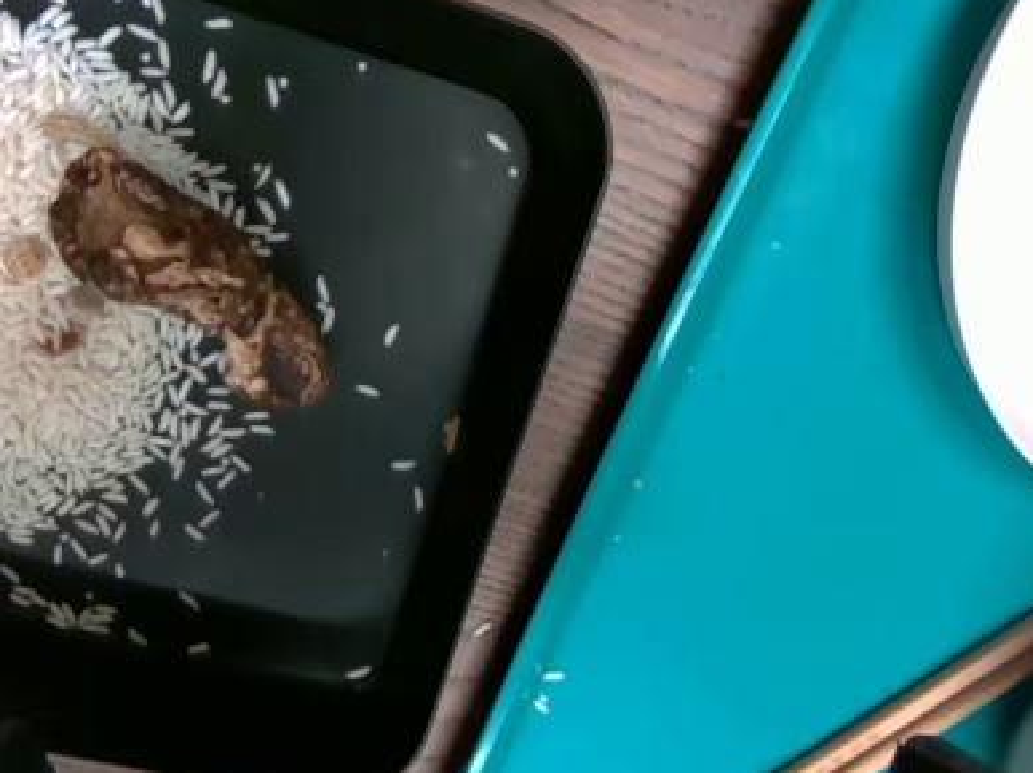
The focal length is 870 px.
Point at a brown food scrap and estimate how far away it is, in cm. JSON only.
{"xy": [151, 244], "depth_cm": 18.7}
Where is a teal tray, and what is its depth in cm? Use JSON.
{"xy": [822, 530], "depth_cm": 25.1}
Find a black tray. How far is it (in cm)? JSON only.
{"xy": [335, 584], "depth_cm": 24.3}
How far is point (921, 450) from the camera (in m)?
0.25
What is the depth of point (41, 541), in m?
0.23
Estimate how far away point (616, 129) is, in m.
0.21
